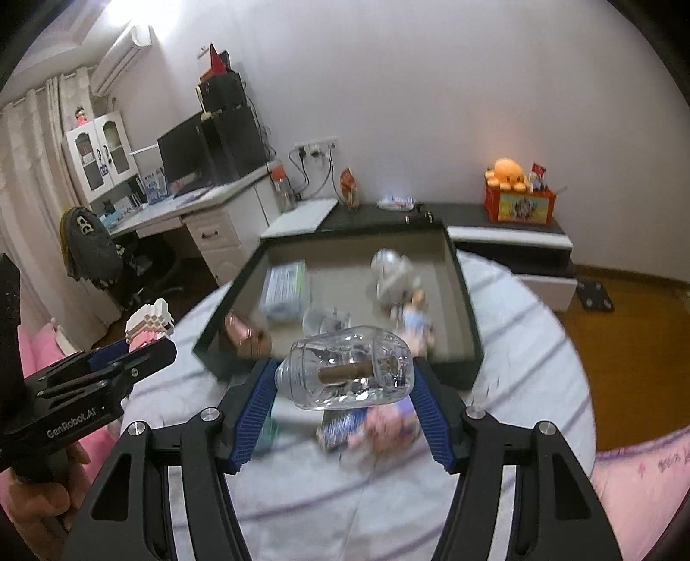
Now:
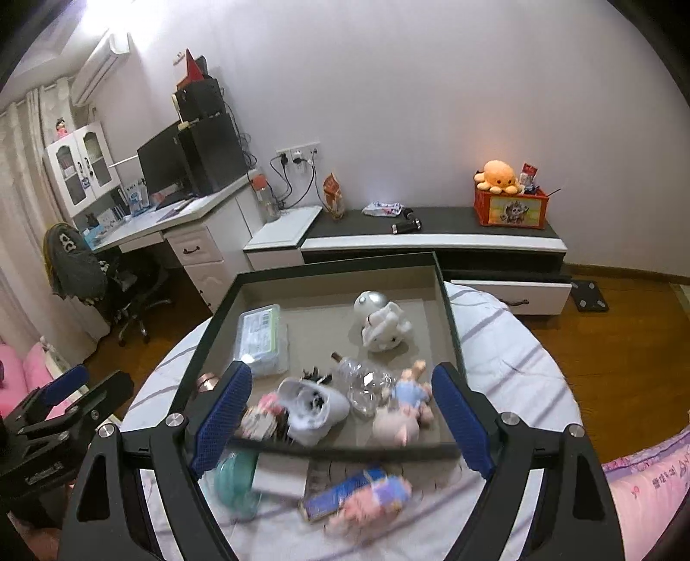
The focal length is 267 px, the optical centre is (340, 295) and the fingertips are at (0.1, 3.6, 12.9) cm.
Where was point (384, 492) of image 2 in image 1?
[403, 403]
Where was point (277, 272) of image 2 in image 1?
[301, 237]
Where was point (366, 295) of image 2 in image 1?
[382, 253]
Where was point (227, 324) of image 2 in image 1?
[254, 279]
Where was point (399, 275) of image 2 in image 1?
[412, 240]
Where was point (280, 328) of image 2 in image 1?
[304, 281]
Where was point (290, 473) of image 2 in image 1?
[309, 403]
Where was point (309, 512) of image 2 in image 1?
[327, 438]
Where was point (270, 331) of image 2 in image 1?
[295, 282]
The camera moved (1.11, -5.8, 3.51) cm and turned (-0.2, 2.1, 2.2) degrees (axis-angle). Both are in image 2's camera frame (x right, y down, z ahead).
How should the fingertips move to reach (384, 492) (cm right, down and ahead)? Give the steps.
Same point in image 1: (403, 403)
Lens distortion: too large to triangulate
Depth by eye ≈ 14.2 cm
Right of the camera ≈ 3.0 cm
Down from the camera ≈ 13.2 cm
Offset = (right, down, depth) − fingertips = (3.0, 13.2, 14.2) − (0.1, 3.6, 12.9) = (2.9, 9.6, 1.3) cm
Is that point where the fingertips would close? no
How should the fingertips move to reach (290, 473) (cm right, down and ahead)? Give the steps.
Same point in image 1: (309, 403)
Lens distortion: too large to triangulate
Depth by eye ≈ 18.7 cm
Right of the camera ≈ -4.2 cm
Down from the camera ≈ 15.1 cm
Offset = (right, down, depth) − fingertips = (-4.2, 15.1, 18.7) − (0.1, 3.6, 12.9) = (-4.3, 11.5, 5.8) cm
Is that point where the fingertips would close? no
